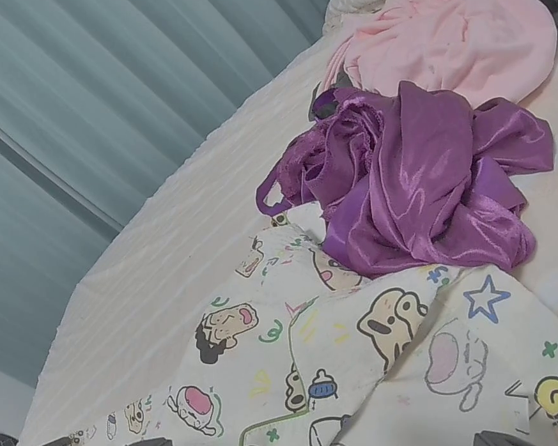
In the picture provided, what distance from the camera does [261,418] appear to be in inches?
7.60

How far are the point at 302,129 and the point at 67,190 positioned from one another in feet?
4.599

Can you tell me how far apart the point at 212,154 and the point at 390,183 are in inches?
30.89

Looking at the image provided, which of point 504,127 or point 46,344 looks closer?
point 504,127

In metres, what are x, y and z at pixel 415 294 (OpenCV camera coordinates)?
(0.072, 0.037, 0.161)

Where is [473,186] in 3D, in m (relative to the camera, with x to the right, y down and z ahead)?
(0.116, -0.025, 0.179)

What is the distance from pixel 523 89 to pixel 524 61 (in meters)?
0.030

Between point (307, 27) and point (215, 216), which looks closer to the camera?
point (215, 216)

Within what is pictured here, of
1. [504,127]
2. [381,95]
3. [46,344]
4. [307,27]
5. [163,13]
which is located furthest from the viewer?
[46,344]

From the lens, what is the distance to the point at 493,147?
0.638 ft

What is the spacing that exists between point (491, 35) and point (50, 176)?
173.7 centimetres

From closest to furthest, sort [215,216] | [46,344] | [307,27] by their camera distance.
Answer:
1. [215,216]
2. [307,27]
3. [46,344]

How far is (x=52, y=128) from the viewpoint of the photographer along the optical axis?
134.1 cm

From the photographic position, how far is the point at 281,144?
56.2cm

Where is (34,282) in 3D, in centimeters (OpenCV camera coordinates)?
(-139.2, 28.7, 163.4)

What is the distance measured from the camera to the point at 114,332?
1.878 feet

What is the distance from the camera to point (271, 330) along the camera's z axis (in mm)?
240

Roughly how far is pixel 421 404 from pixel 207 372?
17.3 cm

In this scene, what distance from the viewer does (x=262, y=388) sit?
0.701ft

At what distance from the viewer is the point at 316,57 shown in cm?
86.9

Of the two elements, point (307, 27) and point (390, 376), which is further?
point (307, 27)

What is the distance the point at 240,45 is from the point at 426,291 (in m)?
1.443

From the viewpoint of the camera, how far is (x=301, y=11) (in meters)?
1.381
